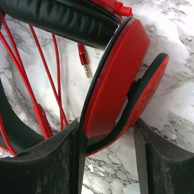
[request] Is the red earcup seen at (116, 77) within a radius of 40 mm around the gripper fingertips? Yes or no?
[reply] No
